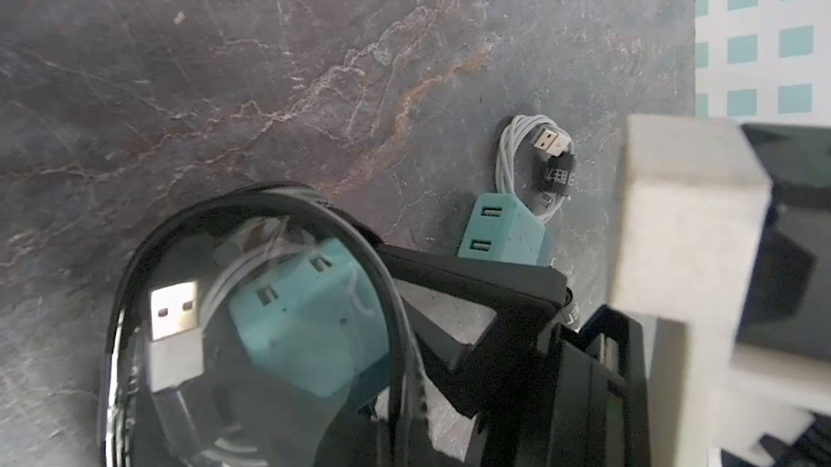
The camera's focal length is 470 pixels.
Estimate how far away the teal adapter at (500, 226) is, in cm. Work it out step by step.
True size ≈ 4.2 cm
Edges: (467, 223), (546, 232)
Apparent size = sqrt((546 - 467)^2 + (232 - 223)^2) = 80 px
Distance from the camera = focal length * true size / apparent size = 470 * 4.2 / 80 = 24.7 cm
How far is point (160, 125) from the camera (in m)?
0.141
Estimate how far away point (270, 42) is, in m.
0.166
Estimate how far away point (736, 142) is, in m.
0.083
